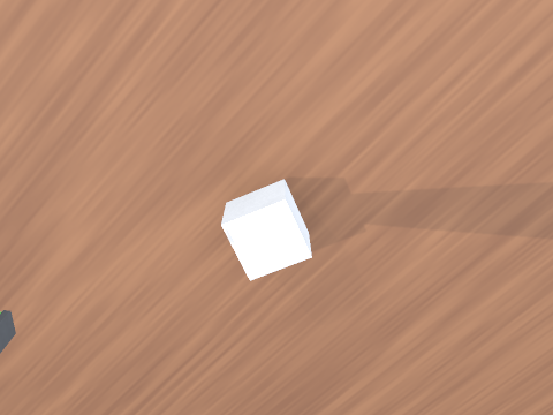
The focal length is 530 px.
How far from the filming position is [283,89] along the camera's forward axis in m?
0.15

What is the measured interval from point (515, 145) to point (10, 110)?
142 millimetres

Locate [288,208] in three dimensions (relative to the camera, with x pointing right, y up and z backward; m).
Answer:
(0.003, 0.000, -0.140)

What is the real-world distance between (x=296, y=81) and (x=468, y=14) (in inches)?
1.86

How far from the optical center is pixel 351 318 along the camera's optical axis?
174 mm

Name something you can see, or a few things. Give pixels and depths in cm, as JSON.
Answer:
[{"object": "cube", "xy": [266, 229], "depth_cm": 14.1}]

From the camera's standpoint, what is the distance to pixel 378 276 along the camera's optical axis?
0.17 m

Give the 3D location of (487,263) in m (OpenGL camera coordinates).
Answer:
(0.066, -0.017, -0.167)

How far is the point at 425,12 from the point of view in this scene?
138 mm

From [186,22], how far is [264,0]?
0.069 feet

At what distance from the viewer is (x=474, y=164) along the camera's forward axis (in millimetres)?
154

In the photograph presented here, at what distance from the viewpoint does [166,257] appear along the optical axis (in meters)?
0.17

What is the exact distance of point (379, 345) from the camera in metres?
0.18

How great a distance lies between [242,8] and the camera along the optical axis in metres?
0.14

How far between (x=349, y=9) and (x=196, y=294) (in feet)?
0.32
